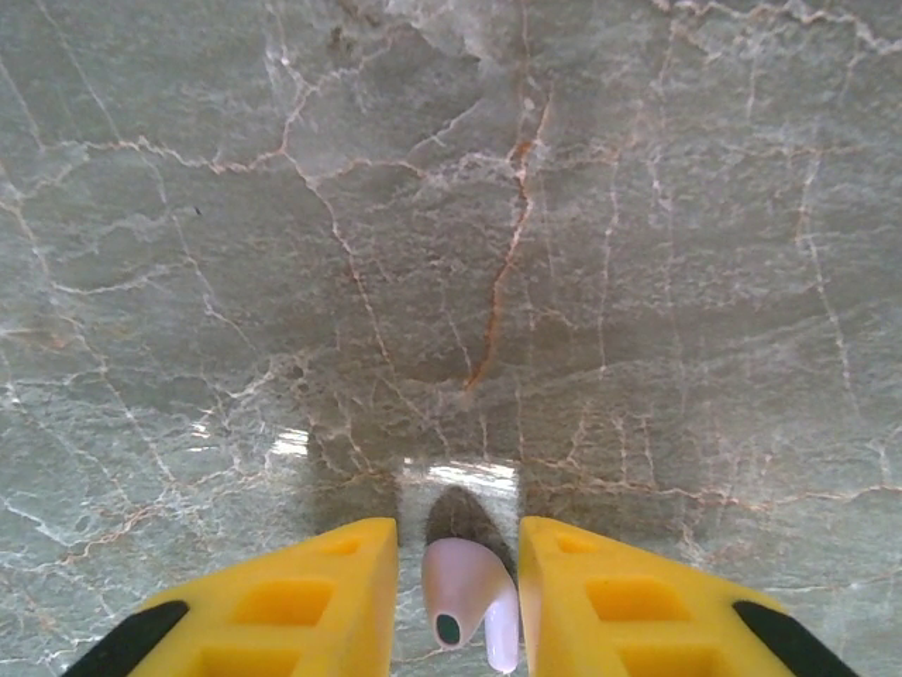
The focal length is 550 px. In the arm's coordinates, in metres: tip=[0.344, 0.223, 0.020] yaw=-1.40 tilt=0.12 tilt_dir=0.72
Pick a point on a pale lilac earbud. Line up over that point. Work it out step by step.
Pale lilac earbud: at (468, 600)
Going straight down, the gripper lands at: (458, 541)
Gap right in the image ~ 0.002 m
Gap up in the image ~ -0.003 m
Image right, in the arm's axes = (cos(yaw), sin(yaw)) = (cos(-1.40), sin(-1.40)) = (0.170, -0.985)
Image up, in the arm's axes = (-sin(yaw), cos(yaw)) = (0.985, 0.170)
Move = gap right * image right + gap up * image up = 0.002 * (0.170, -0.985) + (-0.003) * (0.985, 0.170) = (-0.003, -0.002) m
New position = tip + move = (0.344, 0.223) + (-0.003, -0.002) = (0.341, 0.221) m
Distance to move = sqrt((-0.003)**2 + (-0.002)**2) = 0.004 m
Already lined up (within 0.02 m)? 0.004 < 0.02, so yes
